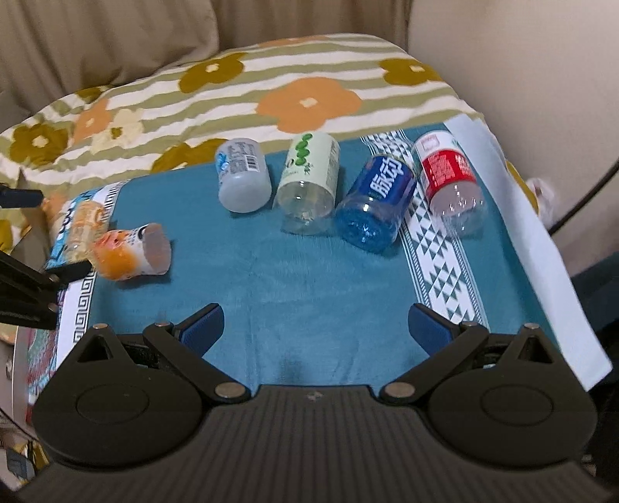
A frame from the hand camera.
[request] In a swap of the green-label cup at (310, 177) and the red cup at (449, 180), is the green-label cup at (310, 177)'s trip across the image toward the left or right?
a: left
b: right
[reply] b: right
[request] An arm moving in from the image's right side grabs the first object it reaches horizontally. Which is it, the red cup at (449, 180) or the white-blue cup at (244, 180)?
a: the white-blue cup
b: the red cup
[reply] b: the red cup
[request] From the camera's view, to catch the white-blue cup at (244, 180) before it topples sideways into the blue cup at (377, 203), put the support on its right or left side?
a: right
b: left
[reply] a: right
